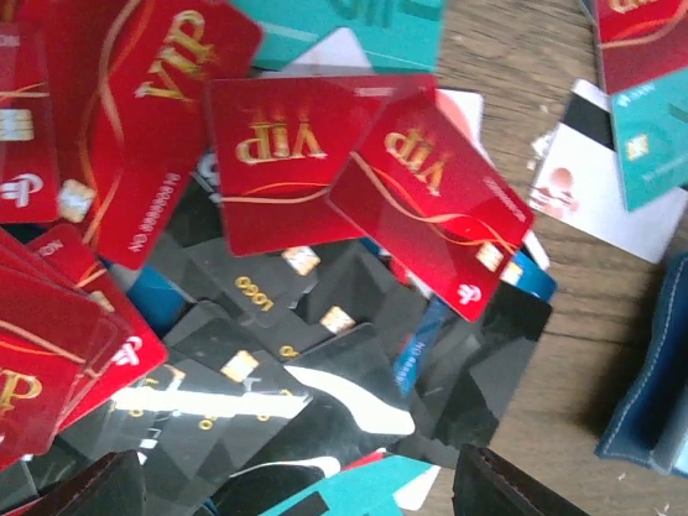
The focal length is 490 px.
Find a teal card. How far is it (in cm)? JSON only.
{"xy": [651, 111], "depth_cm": 20.6}
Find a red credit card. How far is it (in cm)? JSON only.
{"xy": [131, 149], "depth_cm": 14.6}
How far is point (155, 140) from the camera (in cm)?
14.7
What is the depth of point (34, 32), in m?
0.134
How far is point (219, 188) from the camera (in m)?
0.153
